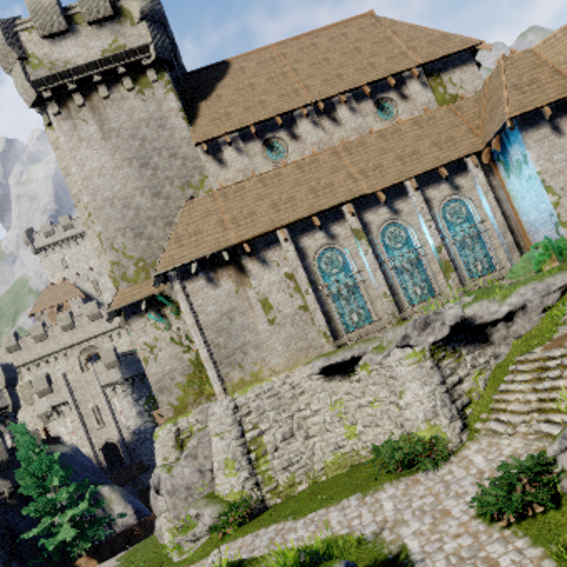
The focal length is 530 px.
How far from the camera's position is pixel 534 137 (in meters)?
20.5

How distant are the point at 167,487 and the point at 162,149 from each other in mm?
15616

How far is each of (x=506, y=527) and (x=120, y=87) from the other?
2578 centimetres

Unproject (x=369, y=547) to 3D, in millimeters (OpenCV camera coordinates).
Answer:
(1993, 6123, 11815)

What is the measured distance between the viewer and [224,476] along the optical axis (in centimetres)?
2047

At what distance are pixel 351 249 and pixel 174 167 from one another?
9.85m

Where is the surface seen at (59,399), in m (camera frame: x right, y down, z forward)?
(-22.11, 11.80, 56.40)

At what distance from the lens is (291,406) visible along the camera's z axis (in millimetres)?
21445

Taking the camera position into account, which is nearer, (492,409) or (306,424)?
(492,409)

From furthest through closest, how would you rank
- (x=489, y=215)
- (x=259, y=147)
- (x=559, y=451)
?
(x=259, y=147)
(x=489, y=215)
(x=559, y=451)

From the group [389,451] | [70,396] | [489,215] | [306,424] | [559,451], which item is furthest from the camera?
[70,396]

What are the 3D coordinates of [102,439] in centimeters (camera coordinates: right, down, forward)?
(-1799, 1593, 5605)

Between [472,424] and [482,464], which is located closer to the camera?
[482,464]

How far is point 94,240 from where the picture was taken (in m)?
27.6

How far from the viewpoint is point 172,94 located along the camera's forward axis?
27595 mm

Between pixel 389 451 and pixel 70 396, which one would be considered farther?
pixel 70 396

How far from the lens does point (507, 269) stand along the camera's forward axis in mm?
22510

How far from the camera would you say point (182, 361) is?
25442mm

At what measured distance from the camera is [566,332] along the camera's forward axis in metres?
15.8

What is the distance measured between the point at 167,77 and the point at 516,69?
53.7 feet

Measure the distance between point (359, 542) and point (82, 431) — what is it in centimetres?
4927

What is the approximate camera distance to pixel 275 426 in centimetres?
2123

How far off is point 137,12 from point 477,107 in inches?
659
